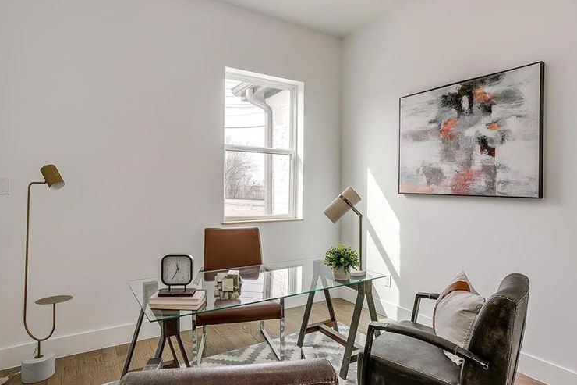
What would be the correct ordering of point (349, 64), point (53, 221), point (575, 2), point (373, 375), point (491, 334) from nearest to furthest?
point (491, 334) < point (373, 375) < point (575, 2) < point (53, 221) < point (349, 64)

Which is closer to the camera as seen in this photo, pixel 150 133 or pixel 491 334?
pixel 491 334

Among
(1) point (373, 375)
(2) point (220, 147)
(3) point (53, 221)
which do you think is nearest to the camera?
(1) point (373, 375)

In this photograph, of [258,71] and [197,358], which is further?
[258,71]

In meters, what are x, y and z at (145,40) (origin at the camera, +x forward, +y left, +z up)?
(3.03, 1.14, 1.21)

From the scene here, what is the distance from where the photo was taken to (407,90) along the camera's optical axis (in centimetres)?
329

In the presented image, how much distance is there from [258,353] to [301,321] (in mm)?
780

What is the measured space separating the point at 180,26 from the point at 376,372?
297 centimetres

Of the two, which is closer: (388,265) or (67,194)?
(67,194)

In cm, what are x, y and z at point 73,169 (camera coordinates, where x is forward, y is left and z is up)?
(278, 157, 17)

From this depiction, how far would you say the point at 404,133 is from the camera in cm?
326

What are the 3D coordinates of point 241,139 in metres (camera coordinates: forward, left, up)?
(3.67, 0.46, 0.52)

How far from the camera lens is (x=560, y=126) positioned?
7.35 ft

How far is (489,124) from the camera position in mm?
2569

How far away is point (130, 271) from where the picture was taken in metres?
3.00

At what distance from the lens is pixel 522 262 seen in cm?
245

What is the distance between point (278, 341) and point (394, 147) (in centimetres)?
198

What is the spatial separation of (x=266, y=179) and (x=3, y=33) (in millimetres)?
2307

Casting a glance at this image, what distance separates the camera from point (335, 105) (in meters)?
4.08

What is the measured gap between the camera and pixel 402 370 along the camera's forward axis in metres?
1.60

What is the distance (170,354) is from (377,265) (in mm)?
2030

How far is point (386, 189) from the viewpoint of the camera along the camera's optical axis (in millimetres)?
3512

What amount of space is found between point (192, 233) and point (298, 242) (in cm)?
112
